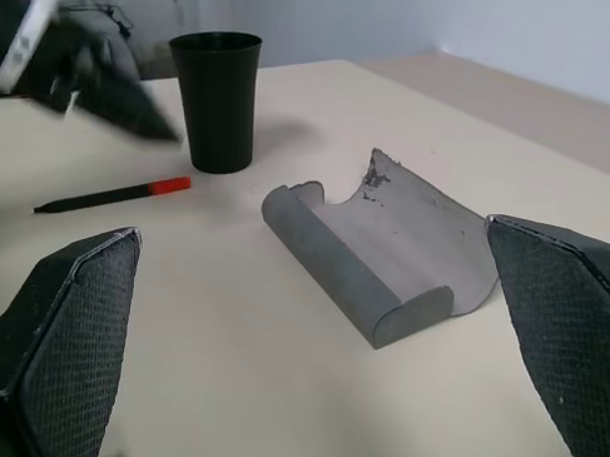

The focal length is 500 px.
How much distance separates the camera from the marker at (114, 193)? 16.1in
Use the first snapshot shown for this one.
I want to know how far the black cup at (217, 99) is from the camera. 16.1in
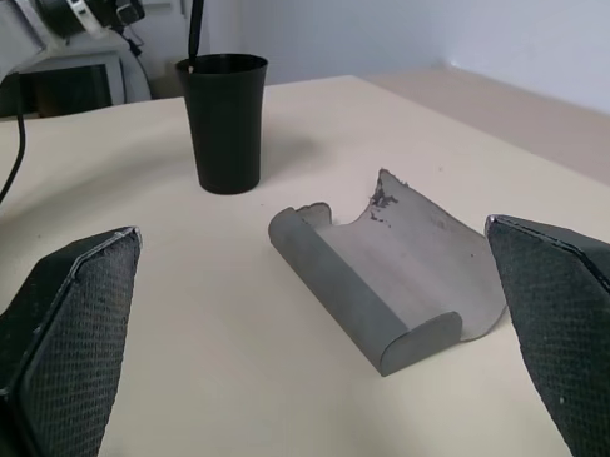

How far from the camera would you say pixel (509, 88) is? 30.8in
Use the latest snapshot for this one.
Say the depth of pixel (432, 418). 9.9in
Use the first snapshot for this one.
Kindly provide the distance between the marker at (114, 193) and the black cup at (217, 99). 4.7in
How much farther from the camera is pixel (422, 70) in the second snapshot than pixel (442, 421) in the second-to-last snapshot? 25.0in
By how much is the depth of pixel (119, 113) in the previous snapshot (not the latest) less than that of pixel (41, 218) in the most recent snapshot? 4.1in
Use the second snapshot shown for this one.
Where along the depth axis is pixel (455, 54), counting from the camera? 32.8in
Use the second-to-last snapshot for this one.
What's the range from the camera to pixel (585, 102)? 26.6in
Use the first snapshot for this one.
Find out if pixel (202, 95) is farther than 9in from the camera Yes
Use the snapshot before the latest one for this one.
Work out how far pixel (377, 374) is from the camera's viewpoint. 10.4in
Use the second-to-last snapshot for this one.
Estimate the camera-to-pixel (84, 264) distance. 2.9in
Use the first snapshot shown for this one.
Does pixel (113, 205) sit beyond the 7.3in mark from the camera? Yes
